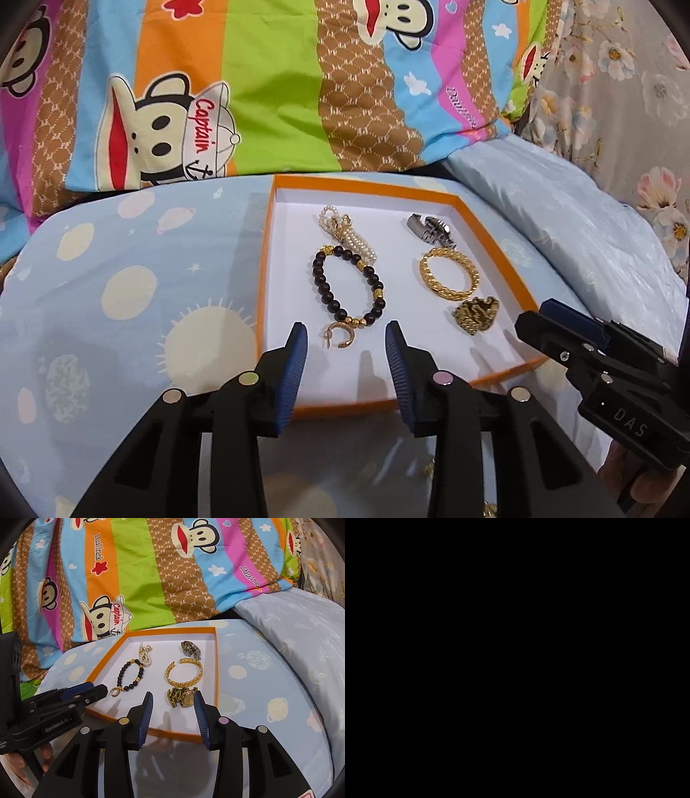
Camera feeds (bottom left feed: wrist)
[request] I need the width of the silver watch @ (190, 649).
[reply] I'd say 0.026 m.
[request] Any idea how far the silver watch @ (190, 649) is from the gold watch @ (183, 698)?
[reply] Around 0.105 m.
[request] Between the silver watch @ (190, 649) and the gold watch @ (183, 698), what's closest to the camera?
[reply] Looks like the gold watch.
